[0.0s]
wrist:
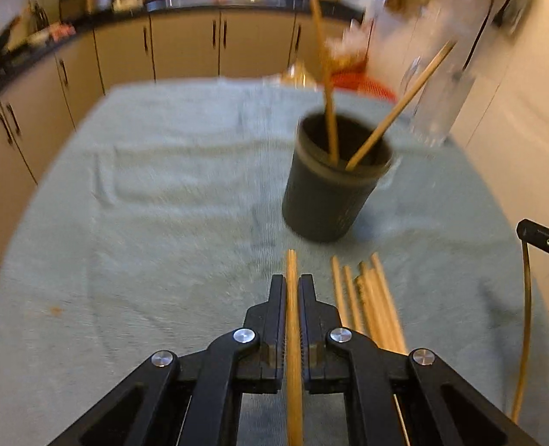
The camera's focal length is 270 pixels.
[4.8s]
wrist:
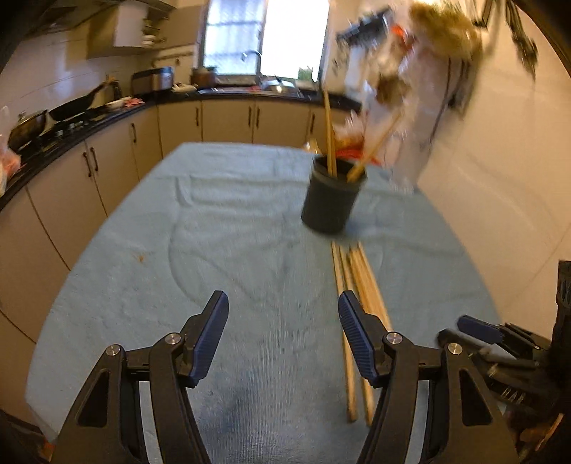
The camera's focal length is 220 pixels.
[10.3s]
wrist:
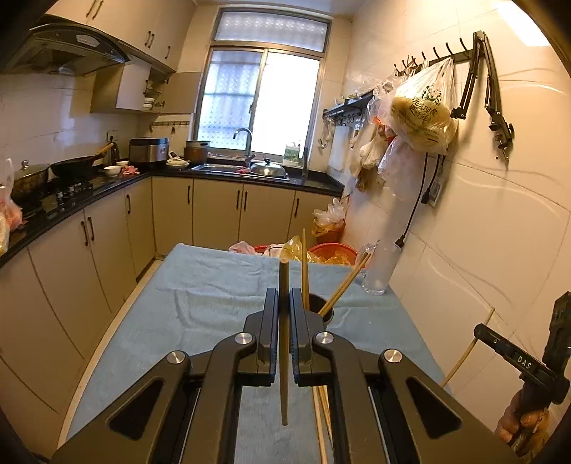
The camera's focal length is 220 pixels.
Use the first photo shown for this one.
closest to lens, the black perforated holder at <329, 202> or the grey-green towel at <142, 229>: the black perforated holder
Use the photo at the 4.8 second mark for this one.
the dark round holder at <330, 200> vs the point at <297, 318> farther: the dark round holder at <330, 200>
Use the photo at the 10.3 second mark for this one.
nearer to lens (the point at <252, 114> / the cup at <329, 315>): the cup at <329, 315>
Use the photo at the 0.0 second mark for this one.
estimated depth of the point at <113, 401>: 4.6 cm
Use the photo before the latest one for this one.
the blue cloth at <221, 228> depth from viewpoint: 31.1 cm
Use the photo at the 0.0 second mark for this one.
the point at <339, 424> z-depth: 15.4 cm
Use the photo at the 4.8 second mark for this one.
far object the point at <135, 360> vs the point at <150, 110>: the point at <150, 110>
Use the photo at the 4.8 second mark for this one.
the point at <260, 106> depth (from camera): 126.0 cm
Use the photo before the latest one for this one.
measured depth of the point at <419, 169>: 47.6 cm
